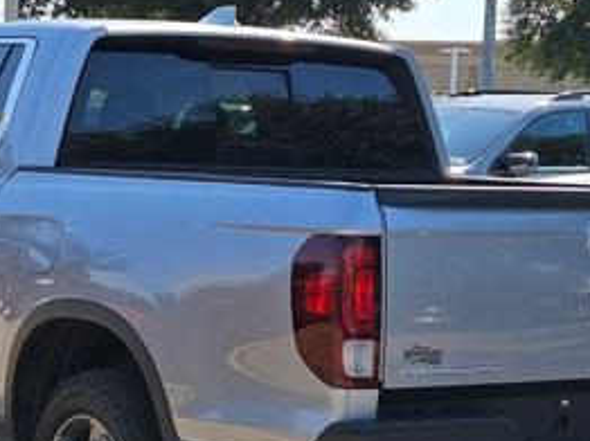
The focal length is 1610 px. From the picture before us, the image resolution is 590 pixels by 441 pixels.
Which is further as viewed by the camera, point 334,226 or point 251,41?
point 251,41

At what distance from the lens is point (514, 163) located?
11.1m

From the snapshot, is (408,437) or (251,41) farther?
(251,41)

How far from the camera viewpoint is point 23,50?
19.1 feet

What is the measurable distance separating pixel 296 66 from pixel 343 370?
2151 millimetres

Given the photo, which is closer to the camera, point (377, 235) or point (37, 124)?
point (377, 235)

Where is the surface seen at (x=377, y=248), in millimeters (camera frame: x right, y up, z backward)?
(217, -75, -4249)

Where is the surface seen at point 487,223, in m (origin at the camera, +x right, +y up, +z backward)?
(0.53, -0.01, -4.46)

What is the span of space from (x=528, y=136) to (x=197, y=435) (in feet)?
26.4

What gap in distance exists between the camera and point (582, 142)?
12655 mm

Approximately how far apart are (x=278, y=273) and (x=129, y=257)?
25.9 inches

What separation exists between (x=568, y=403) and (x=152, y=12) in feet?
73.6

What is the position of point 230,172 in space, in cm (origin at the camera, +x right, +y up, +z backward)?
(-23, 18, -587)

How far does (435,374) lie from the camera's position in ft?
14.4

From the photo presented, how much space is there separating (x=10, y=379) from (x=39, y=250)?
0.48 metres

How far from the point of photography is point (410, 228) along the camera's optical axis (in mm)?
4299

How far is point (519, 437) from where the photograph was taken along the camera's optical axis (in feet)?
14.6

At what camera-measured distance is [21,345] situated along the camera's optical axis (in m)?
5.29

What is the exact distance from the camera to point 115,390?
492 centimetres

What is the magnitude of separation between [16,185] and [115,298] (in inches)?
32.4

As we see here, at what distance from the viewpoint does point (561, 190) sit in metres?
4.68
